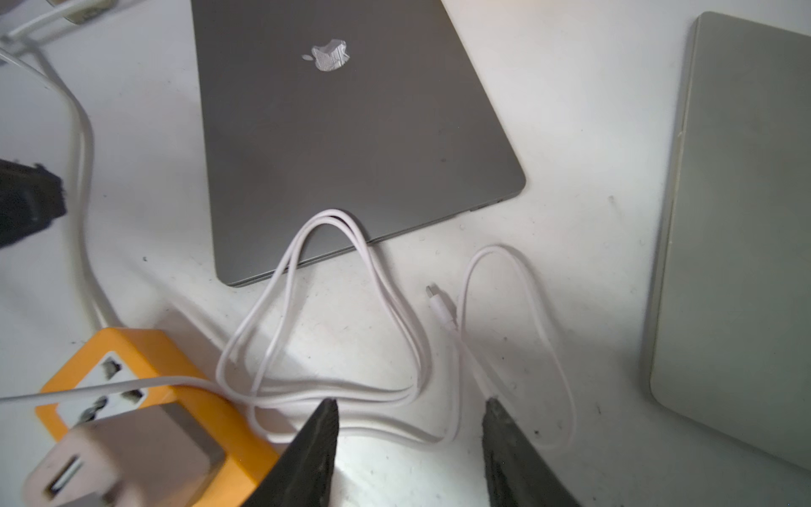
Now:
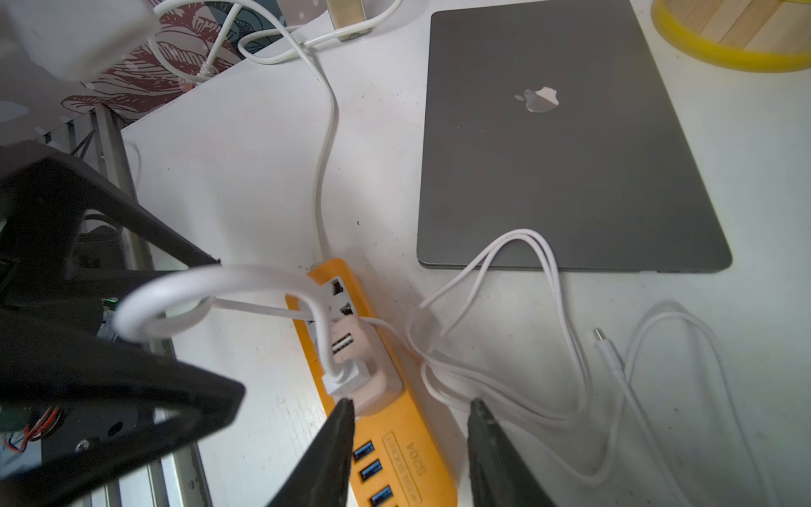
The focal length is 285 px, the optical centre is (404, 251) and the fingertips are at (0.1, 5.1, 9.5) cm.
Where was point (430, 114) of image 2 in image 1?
[208, 100]
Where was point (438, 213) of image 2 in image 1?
[235, 218]
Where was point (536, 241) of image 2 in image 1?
[340, 219]
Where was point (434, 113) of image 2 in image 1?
[213, 98]
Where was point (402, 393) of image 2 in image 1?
[221, 465]
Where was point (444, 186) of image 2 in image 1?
[237, 184]
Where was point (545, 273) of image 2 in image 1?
[358, 250]
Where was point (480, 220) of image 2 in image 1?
[284, 213]
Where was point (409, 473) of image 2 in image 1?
out of view
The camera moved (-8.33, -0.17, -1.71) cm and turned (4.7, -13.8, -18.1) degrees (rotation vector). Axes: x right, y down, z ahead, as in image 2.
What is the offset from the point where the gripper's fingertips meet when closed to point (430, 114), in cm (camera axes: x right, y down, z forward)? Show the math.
Match in image 1: (208, 100)
Lens distortion: small
Without the rotation = (208, 100) rotated by (-4.7, 13.8, 18.1) degrees = (344, 106)
Disparity in x = 344 - 430 = -86 px
Pixels from centre = 344 - 404 = -60 px
Depth = (focal length × move right - pixels from centre × move ahead) / disparity = (285 × (-8.33) - (-60) × (-1.71)) / (-86) = (-2374.05 - 102.6) / (-86) = -2476.65 / (-86) = 28.8 cm
Right of the camera ≈ 2.6 cm
Down from the camera ≈ -12.9 cm
From the fingertips = (right, down, depth) - fingertips = (2.6, -12.9, 28.8) - (0.1, 5.1, 9.5) = (2.5, -18.0, 19.3) cm
Between the fingers? no
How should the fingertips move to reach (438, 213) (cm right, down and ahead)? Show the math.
Match in image 1: (235, 218)
Lens distortion: small
Without the rotation = (235, 218) rotated by (-4.7, 13.8, 18.1) degrees = (331, 208)
Disparity in x = 331 - 438 = -107 px
Pixels from centre = 331 - 404 = -73 px
Depth = (focal length × move right - pixels from centre × move ahead) / disparity = (285 × (-8.33) - (-73) × (-1.71)) / (-107) = (-2374.05 - 124.83) / (-107) = -2498.88 / (-107) = 23.4 cm
Right of the camera ≈ 2.7 cm
Down from the camera ≈ -3.0 cm
From the fingertips = (right, down, depth) - fingertips = (2.7, -3.0, 23.4) - (0.1, 5.1, 9.5) = (2.6, -8.1, 13.9) cm
Between the fingers? no
